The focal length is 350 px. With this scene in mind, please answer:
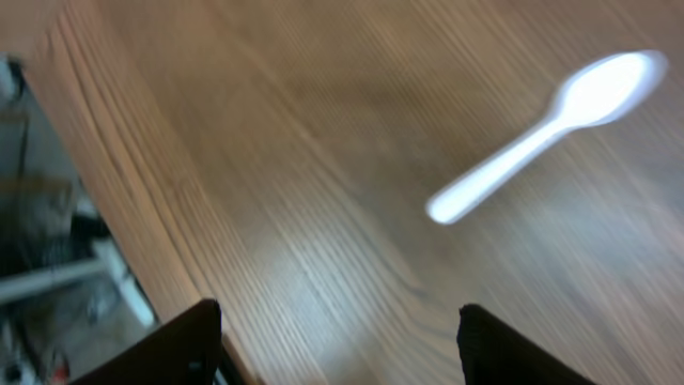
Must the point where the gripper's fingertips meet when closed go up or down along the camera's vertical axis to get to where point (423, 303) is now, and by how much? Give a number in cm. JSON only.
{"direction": "down", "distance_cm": 5.3}

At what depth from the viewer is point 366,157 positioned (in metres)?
0.28

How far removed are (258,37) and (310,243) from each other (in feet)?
0.61

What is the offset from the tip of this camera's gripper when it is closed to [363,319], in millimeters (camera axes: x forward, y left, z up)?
(197, -18, -72)

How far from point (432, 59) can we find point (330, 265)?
184 millimetres

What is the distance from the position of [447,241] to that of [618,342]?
0.13 m

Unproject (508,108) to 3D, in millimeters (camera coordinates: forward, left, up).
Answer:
(242, -116, 60)

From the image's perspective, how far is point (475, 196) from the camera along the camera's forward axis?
0.25m

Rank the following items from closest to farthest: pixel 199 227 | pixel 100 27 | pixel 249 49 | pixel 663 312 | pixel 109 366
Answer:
pixel 109 366
pixel 663 312
pixel 249 49
pixel 199 227
pixel 100 27

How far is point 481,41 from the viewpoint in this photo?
24.5cm

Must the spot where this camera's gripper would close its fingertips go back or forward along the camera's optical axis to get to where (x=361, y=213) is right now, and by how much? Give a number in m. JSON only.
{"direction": "forward", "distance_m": 0.190}

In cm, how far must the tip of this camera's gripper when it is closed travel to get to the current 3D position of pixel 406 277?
19.2

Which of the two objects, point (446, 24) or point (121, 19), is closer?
point (446, 24)

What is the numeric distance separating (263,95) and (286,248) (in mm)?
138

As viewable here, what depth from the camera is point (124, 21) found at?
1.174 feet

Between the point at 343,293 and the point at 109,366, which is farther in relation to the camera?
the point at 343,293

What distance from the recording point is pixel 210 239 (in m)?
0.34

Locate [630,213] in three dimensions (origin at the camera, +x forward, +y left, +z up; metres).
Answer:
(0.223, -0.186, -0.013)

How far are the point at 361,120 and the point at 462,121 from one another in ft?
0.25

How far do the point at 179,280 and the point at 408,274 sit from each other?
0.24 m

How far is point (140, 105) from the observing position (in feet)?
1.18

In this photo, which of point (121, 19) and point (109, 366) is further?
point (121, 19)

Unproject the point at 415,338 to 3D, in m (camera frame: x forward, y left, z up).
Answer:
(0.278, -0.058, -0.117)

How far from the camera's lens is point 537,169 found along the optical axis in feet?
0.79

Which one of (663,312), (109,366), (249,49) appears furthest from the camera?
(249,49)

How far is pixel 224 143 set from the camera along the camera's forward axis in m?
0.33

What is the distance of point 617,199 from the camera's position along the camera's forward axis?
0.23 meters
